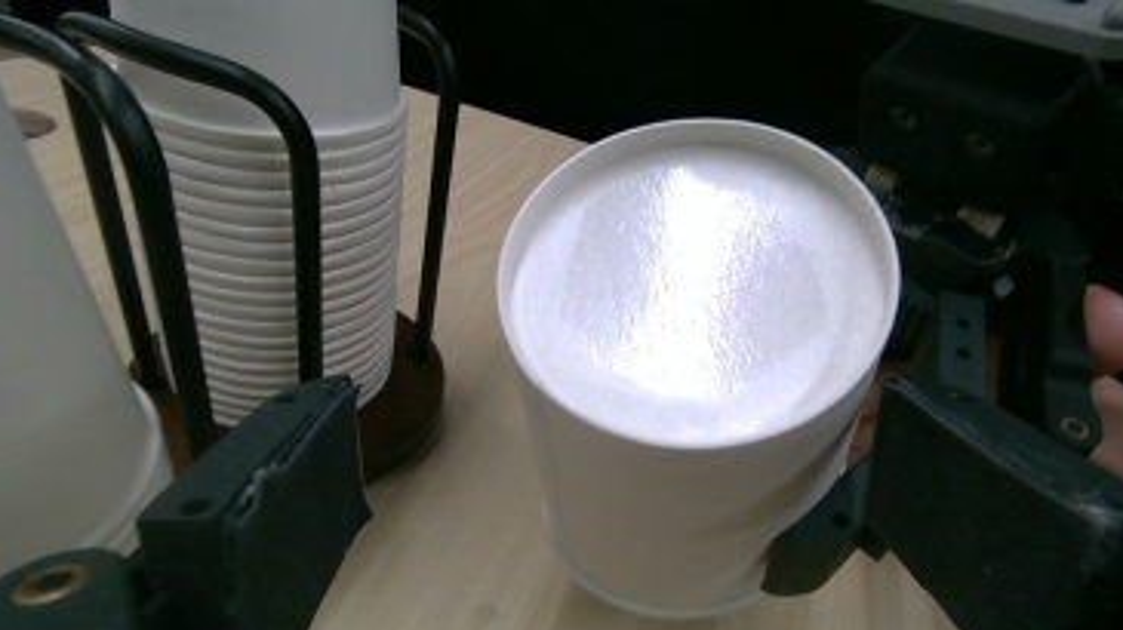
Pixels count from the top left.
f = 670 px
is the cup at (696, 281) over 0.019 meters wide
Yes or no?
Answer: Yes
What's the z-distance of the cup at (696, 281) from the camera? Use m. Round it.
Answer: 0.09 meters
